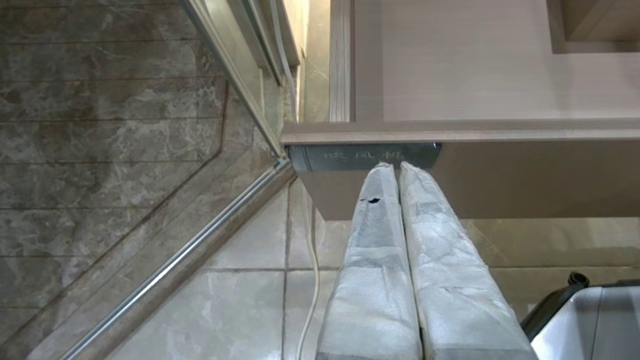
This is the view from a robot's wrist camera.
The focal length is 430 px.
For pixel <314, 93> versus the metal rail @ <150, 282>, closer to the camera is the metal rail @ <150, 282>.
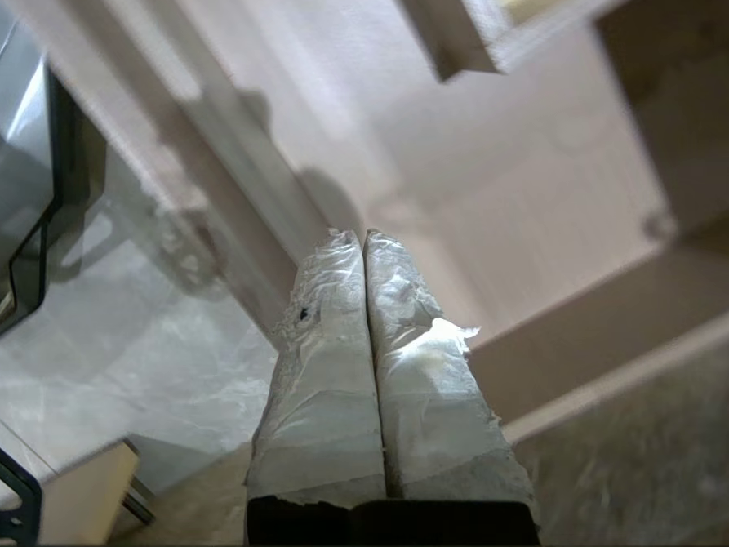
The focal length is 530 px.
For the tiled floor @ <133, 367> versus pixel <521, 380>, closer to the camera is pixel <521, 380>.
